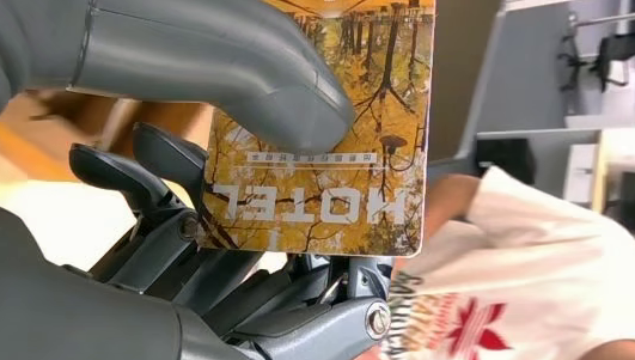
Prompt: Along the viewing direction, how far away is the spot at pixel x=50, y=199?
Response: 13.5 inches

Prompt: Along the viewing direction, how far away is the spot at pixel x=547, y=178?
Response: 113.3 inches

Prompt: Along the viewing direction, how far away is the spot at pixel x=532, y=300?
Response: 31.6 inches

